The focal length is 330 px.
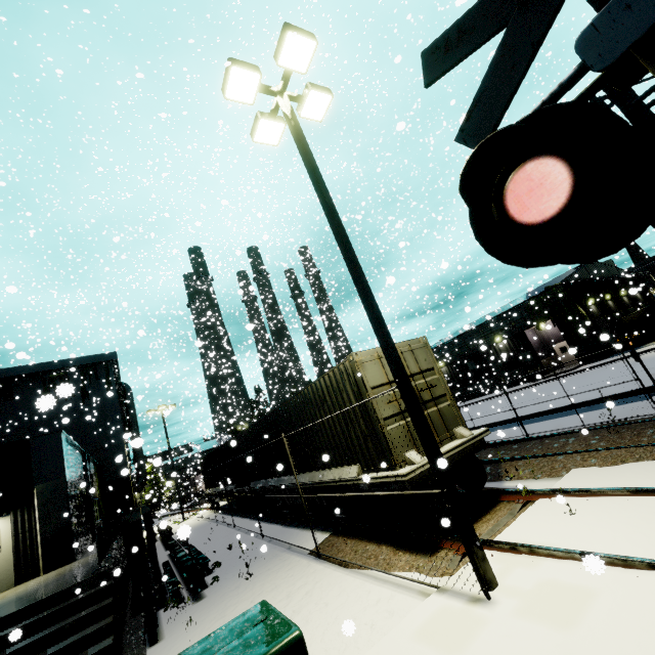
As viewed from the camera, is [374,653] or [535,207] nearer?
[535,207]

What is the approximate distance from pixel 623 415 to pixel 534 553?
9.50 m

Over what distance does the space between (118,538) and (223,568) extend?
8.24m

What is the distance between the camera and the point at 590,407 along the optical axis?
15.3 m

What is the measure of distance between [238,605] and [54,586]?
522cm

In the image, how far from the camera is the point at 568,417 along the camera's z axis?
49.3 feet

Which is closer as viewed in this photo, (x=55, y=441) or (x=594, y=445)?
(x=594, y=445)

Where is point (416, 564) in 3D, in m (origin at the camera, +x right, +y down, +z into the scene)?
(1.66, 4.45, 6.15)

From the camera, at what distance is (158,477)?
60344mm

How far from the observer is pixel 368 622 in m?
4.99

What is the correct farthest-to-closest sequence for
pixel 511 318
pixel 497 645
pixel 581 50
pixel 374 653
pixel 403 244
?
pixel 511 318
pixel 403 244
pixel 374 653
pixel 497 645
pixel 581 50

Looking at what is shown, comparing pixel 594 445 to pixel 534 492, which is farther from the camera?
pixel 594 445

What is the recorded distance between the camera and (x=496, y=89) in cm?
207

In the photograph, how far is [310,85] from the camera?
732 cm

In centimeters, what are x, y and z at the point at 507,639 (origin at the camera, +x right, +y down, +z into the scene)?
(196, 340, 357)

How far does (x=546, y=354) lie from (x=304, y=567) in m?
36.2

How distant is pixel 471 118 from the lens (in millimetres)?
2227

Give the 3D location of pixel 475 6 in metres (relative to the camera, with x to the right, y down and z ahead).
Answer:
(0.97, -2.10, 2.14)

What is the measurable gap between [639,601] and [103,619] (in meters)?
9.52

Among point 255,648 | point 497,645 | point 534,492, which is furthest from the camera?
point 534,492

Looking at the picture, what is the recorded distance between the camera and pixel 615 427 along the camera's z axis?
912cm

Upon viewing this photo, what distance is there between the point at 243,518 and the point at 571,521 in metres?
16.3

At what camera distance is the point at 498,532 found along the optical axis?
20.2 ft
